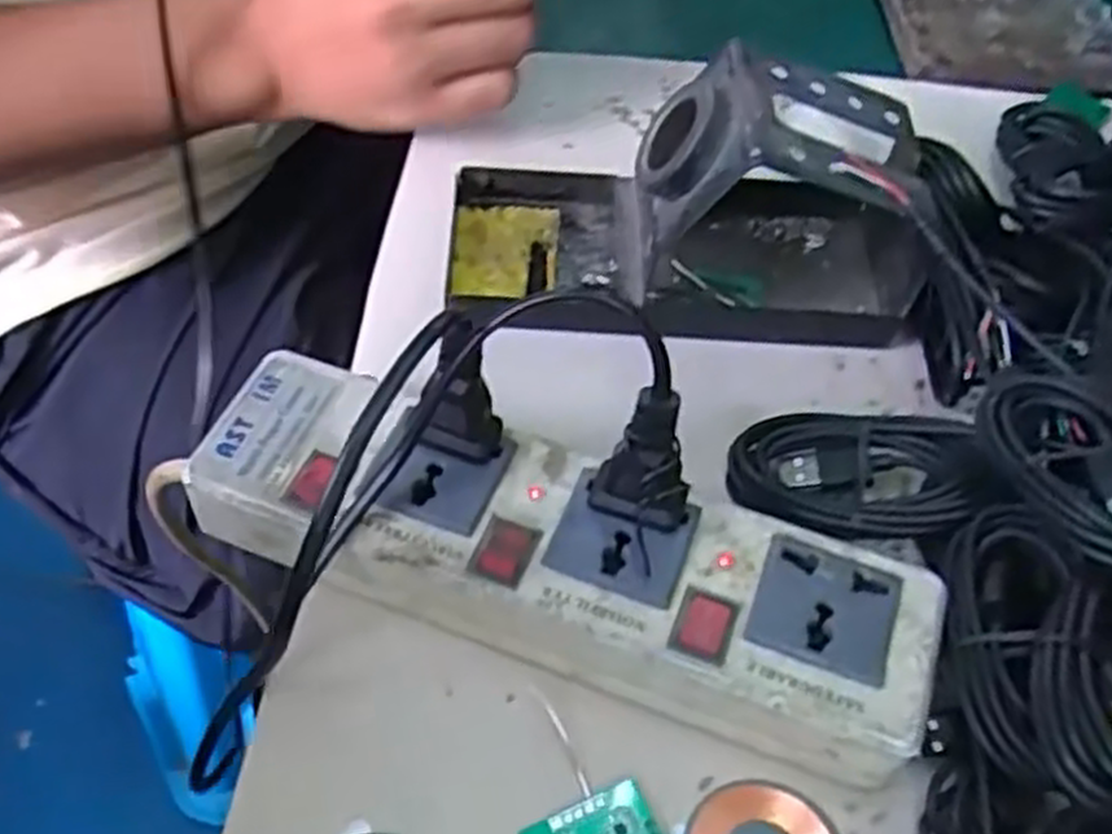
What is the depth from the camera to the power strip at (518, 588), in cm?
28.3
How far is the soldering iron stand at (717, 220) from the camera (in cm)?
34.0
